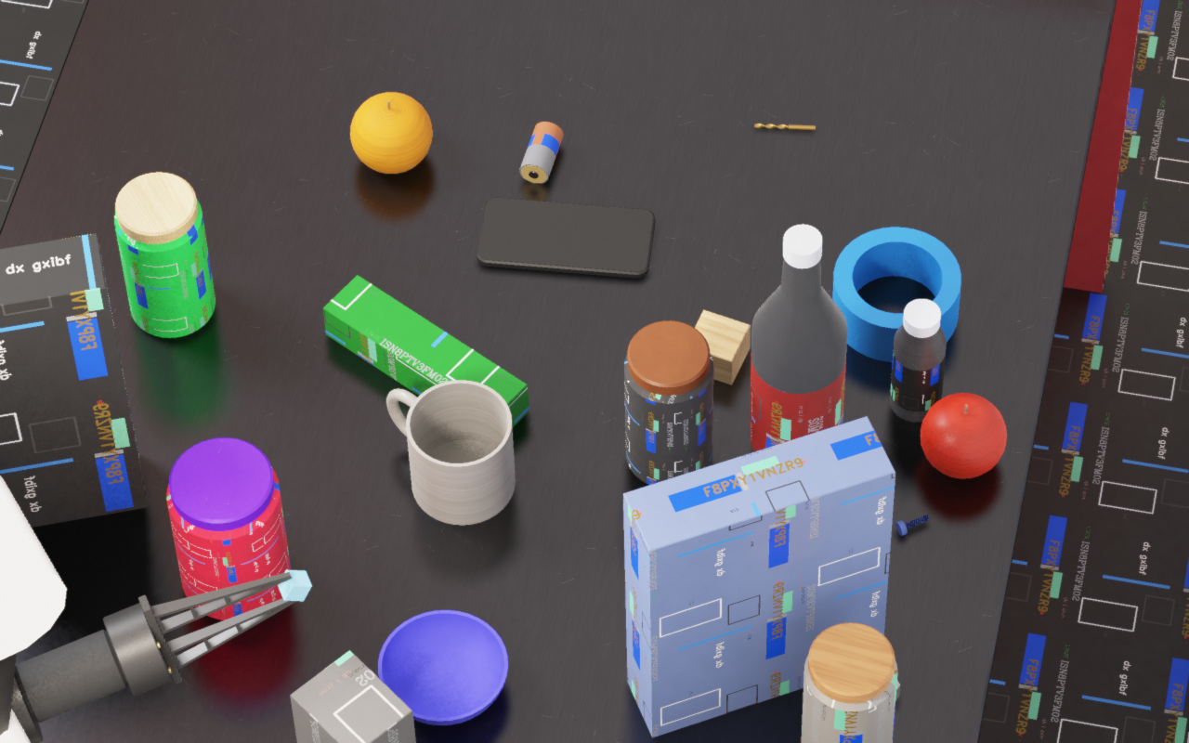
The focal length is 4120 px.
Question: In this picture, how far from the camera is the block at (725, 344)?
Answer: 3.44 m

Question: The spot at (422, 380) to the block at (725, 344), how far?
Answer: 0.26 m

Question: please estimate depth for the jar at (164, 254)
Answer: 3.40 m

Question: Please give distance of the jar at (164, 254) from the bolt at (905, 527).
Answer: 0.65 m

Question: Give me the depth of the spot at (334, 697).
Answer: 3.15 m

